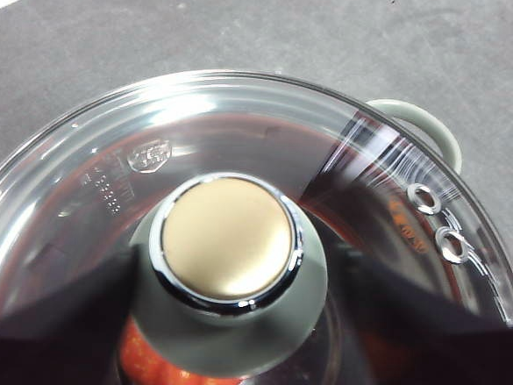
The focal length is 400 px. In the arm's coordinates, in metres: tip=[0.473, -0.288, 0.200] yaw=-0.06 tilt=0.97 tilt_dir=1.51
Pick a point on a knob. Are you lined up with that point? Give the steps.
Knob: pixel (225, 238)
Going straight down, the gripper lands at: (238, 255)
Error right in the picture ≈ -0.003 m
Error up in the picture ≈ 0.000 m
Picture right, in the arm's axes = (cos(yaw), sin(yaw)) = (cos(-0.06), sin(-0.06)) = (0.998, -0.060)
Picture up, in the arm's axes = (-sin(yaw), cos(yaw)) = (0.060, 0.998)
Move = error right · picture right + error up · picture up = -0.003 · (0.998, -0.060) + 0.000 · (0.060, 0.998) = (-0.003, 0.000) m
Goal = tip + move = (0.473, -0.288) + (-0.003, 0.000) = (0.470, -0.288) m
Distance to move = √((-0.003)² + 0.000²) = 0.003 m
Lined up (within 0.02 m)? 0.003 < 0.02, so yes
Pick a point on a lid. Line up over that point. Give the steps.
Lid: pixel (216, 131)
Going straight down, the gripper lands at: (238, 255)
Error right in the picture ≈ -0.013 m
Error up in the picture ≈ 0.094 m
Picture right, in the arm's axes = (cos(yaw), sin(yaw)) = (cos(-0.06), sin(-0.06)) = (0.998, -0.060)
Picture up, in the arm's axes = (-sin(yaw), cos(yaw)) = (0.060, 0.998)
Move = error right · picture right + error up · picture up = -0.013 · (0.998, -0.060) + 0.094 · (0.060, 0.998) = (-0.007, 0.095) m
Goal = tip + move = (0.473, -0.288) + (-0.007, 0.095) = (0.466, -0.193) m
Distance to move = √((-0.007)² + 0.095²) = 0.095 m
Lined up to begin with (within 0.02 m)? 0.095 ≥ 0.02, so no
